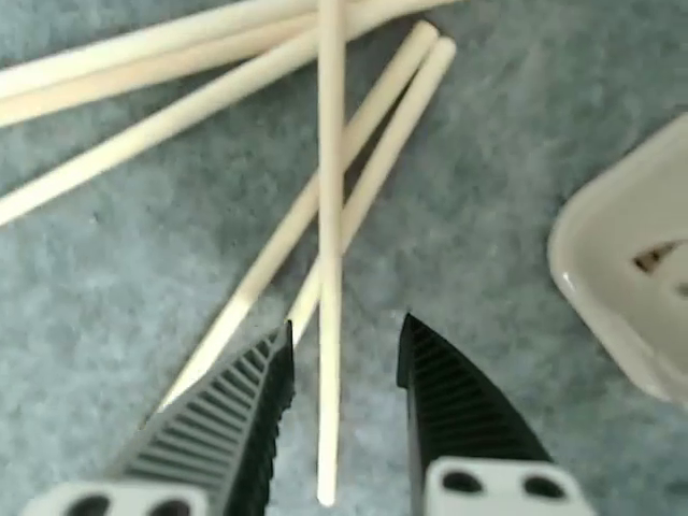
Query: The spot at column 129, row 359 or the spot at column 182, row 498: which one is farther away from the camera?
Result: spot at column 129, row 359
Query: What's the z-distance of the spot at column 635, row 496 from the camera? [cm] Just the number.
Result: 15.8
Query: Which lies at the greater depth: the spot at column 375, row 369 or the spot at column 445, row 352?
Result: spot at column 375, row 369
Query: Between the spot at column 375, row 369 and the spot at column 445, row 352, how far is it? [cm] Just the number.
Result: 3.4
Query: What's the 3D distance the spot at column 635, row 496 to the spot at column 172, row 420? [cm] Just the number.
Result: 15.2
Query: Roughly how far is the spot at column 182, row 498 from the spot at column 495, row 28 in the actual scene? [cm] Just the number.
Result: 10.3
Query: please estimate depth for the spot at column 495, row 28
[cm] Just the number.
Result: 10.1
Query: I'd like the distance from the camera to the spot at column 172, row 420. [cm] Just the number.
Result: 9.0
